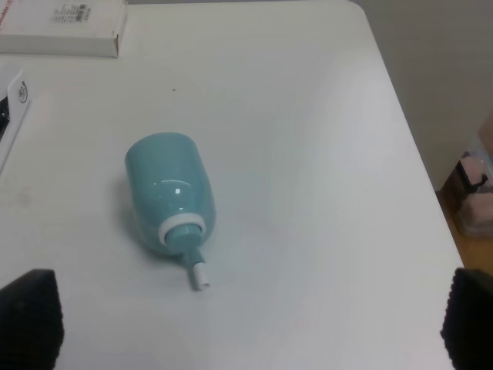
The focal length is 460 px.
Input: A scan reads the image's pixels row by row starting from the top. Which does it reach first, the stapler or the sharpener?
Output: the stapler
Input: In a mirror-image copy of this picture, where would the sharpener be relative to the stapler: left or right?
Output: left
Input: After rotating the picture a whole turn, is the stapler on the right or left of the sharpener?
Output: left
